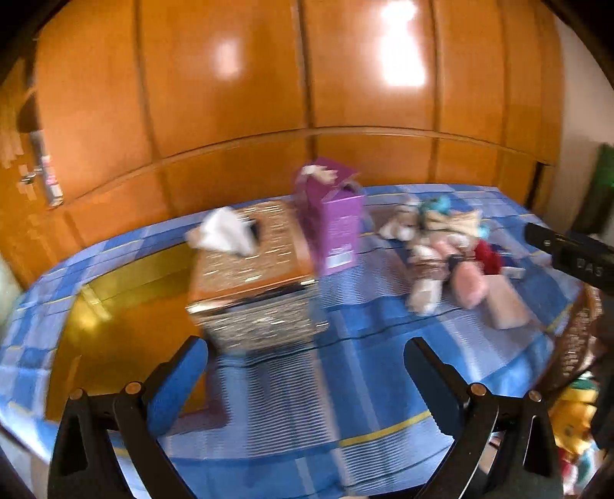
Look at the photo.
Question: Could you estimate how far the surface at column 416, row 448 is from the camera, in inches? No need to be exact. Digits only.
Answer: 6

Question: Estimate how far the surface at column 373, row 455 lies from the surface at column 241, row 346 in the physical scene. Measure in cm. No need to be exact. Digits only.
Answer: 17

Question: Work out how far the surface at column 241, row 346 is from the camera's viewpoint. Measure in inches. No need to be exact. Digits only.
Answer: 9

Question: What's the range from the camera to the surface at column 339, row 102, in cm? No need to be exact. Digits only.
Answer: 46

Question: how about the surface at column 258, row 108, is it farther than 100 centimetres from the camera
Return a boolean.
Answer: false

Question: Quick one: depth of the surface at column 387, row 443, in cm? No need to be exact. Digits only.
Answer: 16

